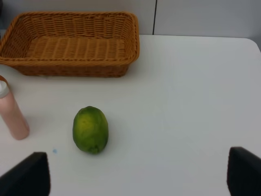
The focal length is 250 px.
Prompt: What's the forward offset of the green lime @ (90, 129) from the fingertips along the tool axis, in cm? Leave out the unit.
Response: 23.8

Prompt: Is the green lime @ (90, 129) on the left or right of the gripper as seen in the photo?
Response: left

